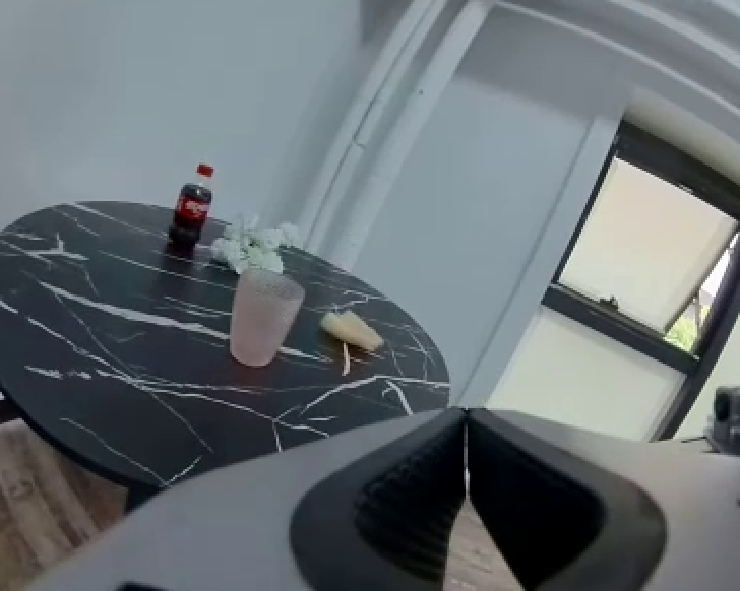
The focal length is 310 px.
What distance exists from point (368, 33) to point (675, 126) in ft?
4.597

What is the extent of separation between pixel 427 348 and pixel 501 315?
0.525m

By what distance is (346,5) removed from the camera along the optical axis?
92.4cm

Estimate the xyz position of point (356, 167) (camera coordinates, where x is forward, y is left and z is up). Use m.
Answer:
(0.979, 0.056, 0.420)

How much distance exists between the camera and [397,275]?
1157 mm

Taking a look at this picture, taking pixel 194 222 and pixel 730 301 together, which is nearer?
pixel 194 222

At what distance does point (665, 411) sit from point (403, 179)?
164.8cm

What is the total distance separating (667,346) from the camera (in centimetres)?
98.3

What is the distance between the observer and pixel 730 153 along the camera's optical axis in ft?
1.956

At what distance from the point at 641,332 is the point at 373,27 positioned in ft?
6.102

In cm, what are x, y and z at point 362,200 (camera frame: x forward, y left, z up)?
(95.9, 3.0, 30.1)

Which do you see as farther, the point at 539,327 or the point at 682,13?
the point at 539,327

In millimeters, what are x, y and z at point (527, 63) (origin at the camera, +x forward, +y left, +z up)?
(858, -550, 884)

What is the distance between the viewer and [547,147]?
879 mm

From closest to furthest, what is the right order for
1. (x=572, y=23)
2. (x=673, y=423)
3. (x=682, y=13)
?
1. (x=682, y=13)
2. (x=572, y=23)
3. (x=673, y=423)

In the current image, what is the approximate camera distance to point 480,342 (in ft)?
3.526

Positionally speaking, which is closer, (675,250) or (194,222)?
(194,222)

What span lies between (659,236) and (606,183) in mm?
383

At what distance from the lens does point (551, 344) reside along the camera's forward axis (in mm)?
1224

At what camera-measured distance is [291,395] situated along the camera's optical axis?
14.15 inches

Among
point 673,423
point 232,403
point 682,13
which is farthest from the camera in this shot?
point 673,423

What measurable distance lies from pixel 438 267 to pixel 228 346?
838 mm

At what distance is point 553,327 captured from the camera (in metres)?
1.212
